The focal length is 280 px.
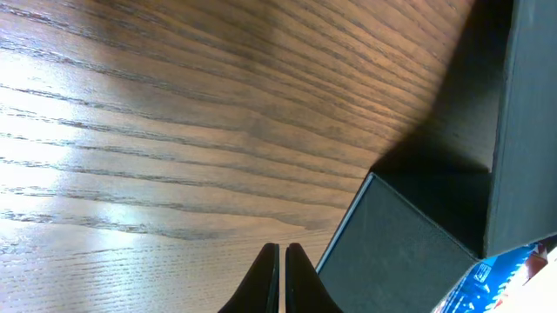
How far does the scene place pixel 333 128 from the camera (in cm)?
16.0

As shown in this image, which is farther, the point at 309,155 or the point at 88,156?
the point at 309,155

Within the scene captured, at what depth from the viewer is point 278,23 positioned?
114mm

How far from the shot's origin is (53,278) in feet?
0.430

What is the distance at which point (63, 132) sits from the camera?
0.329 feet

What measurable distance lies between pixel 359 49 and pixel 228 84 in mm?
68

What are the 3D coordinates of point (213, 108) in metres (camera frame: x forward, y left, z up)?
(0.121, 0.029, 0.021)

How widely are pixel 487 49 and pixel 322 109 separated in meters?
0.129

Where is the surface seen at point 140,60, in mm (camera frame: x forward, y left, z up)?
(99, 49, 34)

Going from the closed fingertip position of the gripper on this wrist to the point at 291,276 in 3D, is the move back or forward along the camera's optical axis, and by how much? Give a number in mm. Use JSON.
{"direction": "back", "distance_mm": 25}

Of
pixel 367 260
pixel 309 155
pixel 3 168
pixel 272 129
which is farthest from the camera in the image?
pixel 367 260

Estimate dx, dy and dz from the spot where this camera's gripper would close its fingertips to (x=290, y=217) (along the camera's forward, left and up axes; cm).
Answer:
(9.2, -0.7, -0.7)

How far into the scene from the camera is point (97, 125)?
10.4 cm

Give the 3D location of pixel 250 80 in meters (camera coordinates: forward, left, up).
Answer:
(0.122, 0.013, 0.033)

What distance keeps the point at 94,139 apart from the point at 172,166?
0.032 m

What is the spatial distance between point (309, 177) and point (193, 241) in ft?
0.251

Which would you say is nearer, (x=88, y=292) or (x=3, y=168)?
(x=3, y=168)

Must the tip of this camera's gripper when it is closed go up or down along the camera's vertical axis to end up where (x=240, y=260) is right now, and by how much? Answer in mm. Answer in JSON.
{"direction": "down", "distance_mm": 35}

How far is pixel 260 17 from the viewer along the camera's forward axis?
0.110m

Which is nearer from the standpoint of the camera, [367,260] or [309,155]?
[309,155]

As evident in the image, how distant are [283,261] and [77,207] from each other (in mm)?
139

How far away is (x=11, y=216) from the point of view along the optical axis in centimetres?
10.8

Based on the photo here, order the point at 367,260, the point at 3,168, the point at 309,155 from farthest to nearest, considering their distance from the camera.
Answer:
the point at 367,260, the point at 309,155, the point at 3,168

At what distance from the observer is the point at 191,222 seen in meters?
0.150

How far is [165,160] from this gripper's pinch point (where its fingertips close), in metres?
0.066

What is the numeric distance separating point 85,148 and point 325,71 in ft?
0.353

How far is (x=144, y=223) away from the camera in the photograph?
0.450 feet
